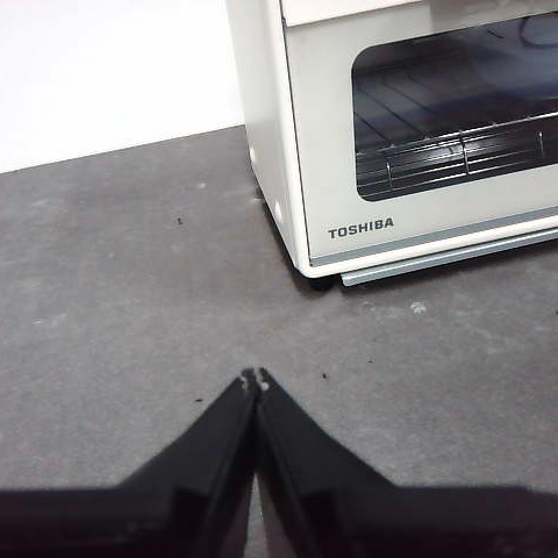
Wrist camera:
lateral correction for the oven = Right: 116 mm
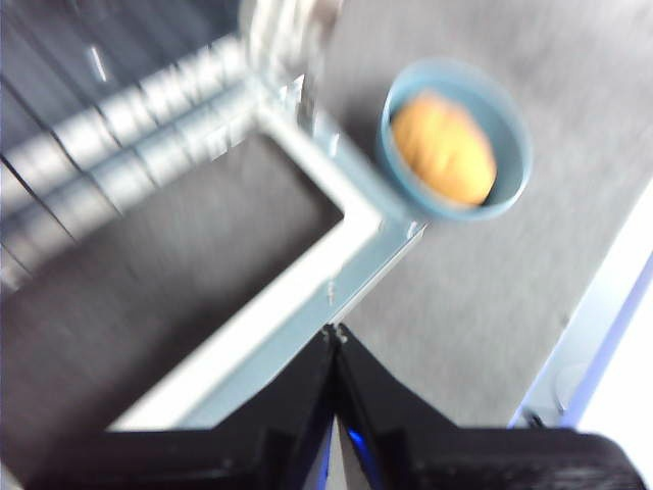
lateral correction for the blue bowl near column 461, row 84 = Right: 101 mm
